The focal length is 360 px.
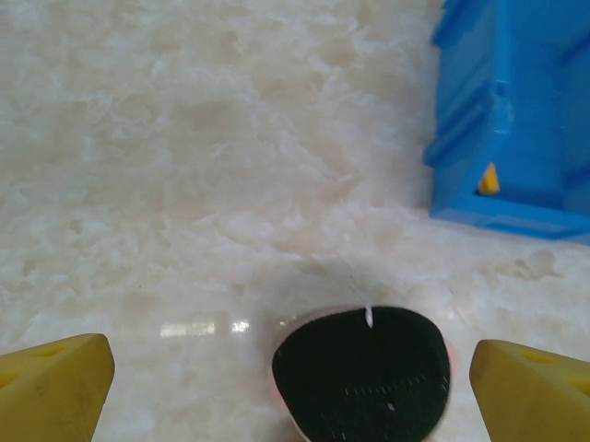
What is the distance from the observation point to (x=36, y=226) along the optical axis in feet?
0.998

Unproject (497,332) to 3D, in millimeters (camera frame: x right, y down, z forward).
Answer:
(179, 94, 309)

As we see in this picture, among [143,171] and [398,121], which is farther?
[398,121]

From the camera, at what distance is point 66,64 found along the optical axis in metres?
0.342

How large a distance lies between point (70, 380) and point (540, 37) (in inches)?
18.94

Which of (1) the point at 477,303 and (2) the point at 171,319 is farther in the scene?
(1) the point at 477,303

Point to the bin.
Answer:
(517, 101)

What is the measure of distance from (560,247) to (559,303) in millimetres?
52

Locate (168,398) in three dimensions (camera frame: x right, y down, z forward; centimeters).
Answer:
(-9.4, 13.6, 28.0)

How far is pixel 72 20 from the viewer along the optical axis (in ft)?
1.161

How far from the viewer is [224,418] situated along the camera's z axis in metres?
0.279

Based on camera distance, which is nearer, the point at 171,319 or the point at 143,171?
the point at 171,319

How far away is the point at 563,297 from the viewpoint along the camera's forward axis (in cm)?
32.1

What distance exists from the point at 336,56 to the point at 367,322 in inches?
10.56

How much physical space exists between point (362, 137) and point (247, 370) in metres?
0.231

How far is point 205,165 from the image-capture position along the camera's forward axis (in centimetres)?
32.7

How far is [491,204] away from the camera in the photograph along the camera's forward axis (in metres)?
0.278

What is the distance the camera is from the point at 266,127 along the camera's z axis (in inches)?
13.40
